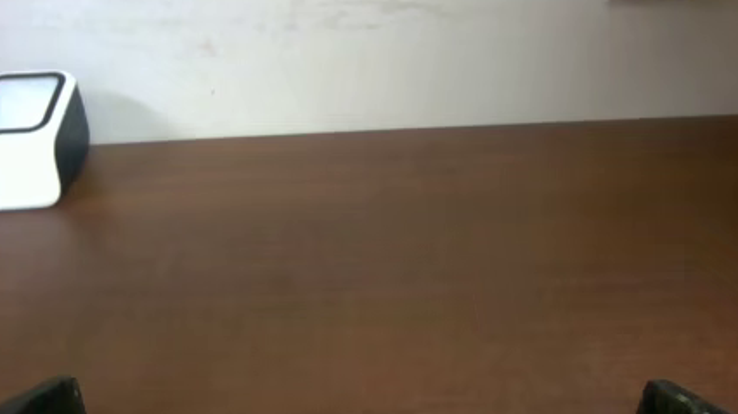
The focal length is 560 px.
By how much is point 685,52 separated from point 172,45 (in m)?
0.56

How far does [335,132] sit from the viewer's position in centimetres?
63.7

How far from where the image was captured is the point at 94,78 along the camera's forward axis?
57.5 centimetres

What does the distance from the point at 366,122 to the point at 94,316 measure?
0.36m

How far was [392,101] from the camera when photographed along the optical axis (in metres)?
0.62

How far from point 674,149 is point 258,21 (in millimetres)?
450

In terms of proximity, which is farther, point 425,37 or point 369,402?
point 425,37

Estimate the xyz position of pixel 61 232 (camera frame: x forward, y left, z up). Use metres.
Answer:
(0.459, 0.255, -0.022)

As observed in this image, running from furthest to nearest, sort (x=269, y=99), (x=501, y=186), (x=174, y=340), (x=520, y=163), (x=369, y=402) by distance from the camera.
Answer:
1. (x=269, y=99)
2. (x=520, y=163)
3. (x=501, y=186)
4. (x=174, y=340)
5. (x=369, y=402)

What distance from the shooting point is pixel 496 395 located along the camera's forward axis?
0.31 m

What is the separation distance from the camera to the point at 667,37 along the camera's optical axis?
61.6cm

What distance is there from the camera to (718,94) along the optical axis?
65.8 cm

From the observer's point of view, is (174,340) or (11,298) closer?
(174,340)

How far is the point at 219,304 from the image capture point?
0.38 meters

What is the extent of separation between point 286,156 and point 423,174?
0.473 ft

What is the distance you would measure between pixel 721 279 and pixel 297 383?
0.31 metres

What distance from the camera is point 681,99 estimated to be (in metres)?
0.66

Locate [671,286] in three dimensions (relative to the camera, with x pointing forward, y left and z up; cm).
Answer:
(39.3, -21.0, -5.5)

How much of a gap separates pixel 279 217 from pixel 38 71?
313mm

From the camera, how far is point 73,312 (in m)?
0.37

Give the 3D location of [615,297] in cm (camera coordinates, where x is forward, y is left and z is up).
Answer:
(38.4, -16.7, -6.1)

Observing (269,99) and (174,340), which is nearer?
(174,340)

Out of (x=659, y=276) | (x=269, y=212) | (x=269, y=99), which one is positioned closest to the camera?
(x=659, y=276)
